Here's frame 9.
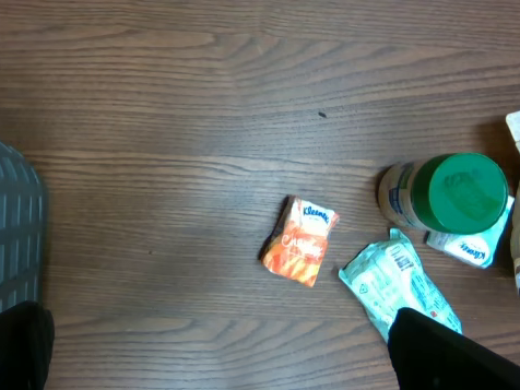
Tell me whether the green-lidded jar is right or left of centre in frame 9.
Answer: Right
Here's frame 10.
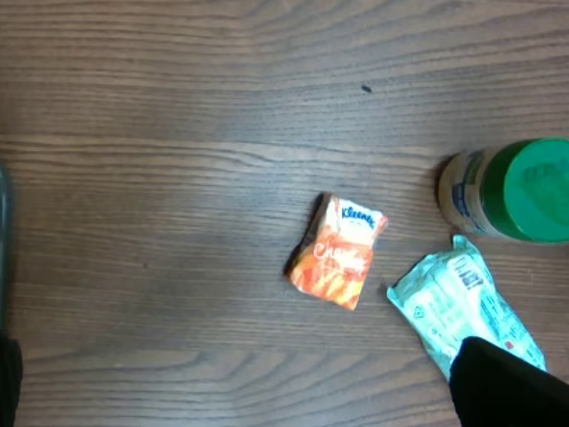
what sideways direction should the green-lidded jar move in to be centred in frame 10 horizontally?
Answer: Left
